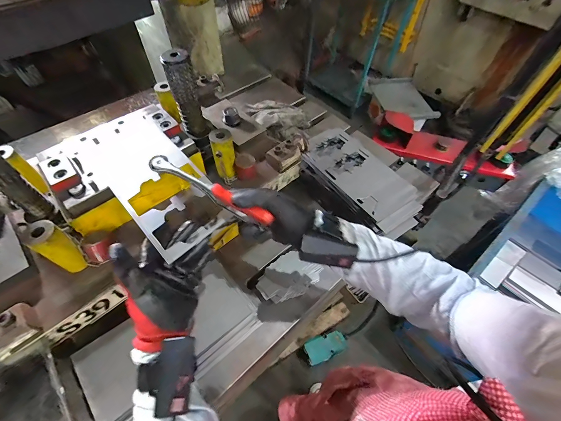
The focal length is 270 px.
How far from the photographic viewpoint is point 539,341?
0.771ft

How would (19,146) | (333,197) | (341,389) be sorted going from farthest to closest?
1. (19,146)
2. (333,197)
3. (341,389)

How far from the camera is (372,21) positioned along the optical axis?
2.380 metres

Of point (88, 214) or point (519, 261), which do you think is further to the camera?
point (519, 261)

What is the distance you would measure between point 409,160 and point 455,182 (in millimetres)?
233

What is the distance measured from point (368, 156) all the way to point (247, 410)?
3.901ft

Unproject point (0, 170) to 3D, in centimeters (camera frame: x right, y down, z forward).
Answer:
(-38.1, -5.5, 37.3)

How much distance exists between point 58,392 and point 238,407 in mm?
1045

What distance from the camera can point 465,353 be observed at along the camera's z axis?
30.5cm

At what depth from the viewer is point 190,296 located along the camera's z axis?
38.2 cm

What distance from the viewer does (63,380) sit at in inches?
14.58

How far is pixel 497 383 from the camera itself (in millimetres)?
189

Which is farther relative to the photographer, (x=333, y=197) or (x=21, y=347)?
(x=333, y=197)

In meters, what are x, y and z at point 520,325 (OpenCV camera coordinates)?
(0.220, 0.106, 0.252)

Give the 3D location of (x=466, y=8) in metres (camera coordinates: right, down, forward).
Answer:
(1.394, -1.516, 2.058)

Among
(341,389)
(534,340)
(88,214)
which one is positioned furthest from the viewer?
(341,389)

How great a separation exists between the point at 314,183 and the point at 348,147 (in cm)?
12.8

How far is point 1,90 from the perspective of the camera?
167.1cm

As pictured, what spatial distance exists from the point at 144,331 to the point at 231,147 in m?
0.326

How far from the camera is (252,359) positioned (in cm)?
50.2

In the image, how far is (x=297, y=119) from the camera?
797mm

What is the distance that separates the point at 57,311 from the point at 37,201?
17.5 cm

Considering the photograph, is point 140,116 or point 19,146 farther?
point 19,146
